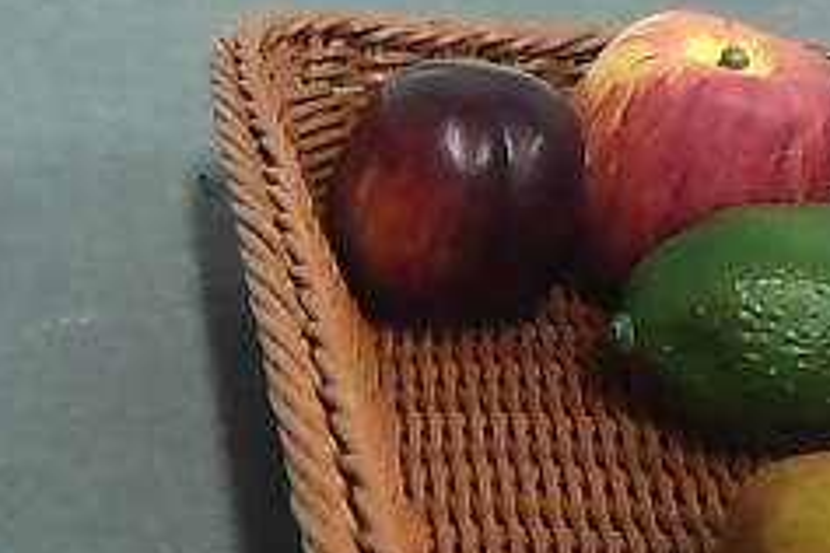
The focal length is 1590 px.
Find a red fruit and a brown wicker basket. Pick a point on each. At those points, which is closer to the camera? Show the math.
Red fruit: pixel (457, 166), depth ≈ 37.0 cm
Brown wicker basket: pixel (506, 516), depth ≈ 33.5 cm
Depths: 33.5 < 37.0
Answer: brown wicker basket
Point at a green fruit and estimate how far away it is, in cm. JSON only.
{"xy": [824, 320], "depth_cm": 33.8}
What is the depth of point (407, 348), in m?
0.390
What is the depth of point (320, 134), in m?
0.425
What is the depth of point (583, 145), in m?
0.391
